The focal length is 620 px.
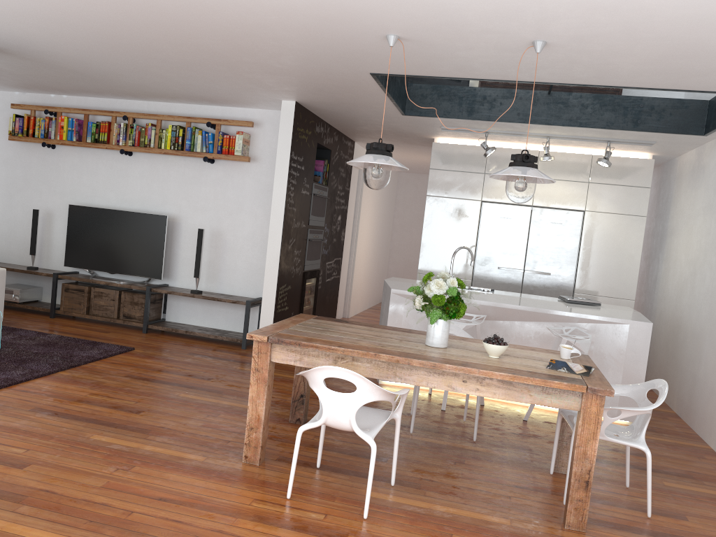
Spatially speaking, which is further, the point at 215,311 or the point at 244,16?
the point at 215,311

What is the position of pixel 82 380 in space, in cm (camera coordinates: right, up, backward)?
(-207, -84, -467)

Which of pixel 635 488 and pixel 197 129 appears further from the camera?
pixel 197 129

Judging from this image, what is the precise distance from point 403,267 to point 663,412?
6732mm

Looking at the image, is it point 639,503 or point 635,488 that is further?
point 635,488

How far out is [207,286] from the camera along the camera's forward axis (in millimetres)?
6830

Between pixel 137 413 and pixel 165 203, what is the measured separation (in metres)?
3.36

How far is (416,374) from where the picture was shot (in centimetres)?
323

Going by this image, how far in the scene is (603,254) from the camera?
6807 millimetres

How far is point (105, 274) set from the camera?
280 inches

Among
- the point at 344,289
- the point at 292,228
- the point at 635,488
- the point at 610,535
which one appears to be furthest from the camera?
the point at 344,289

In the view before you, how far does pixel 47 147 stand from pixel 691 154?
6.97 metres

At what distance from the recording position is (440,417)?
4.73m

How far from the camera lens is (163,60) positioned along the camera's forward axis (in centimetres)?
487

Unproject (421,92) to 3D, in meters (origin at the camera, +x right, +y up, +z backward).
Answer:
(0.61, 1.69, -5.97)

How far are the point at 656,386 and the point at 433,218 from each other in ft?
13.1

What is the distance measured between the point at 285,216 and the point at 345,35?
102 inches

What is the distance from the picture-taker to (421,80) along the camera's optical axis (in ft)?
19.1

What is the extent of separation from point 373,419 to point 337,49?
237 cm

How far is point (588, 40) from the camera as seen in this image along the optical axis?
10.9 feet

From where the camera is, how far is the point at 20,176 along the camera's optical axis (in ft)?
24.0

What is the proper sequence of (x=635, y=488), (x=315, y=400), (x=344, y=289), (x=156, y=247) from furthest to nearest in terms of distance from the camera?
(x=344, y=289), (x=156, y=247), (x=315, y=400), (x=635, y=488)

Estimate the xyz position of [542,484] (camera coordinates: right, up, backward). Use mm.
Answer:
(1083, -1263, -3631)
